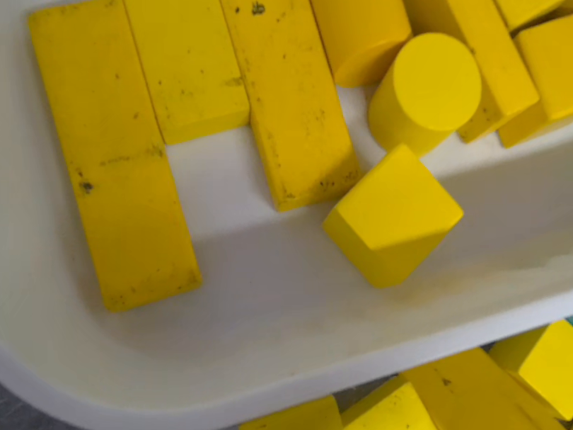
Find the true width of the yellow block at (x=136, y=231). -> 2.9 cm.
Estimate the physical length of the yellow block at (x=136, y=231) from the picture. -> 9.0 cm.
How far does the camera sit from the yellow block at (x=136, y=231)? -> 14.6 cm.
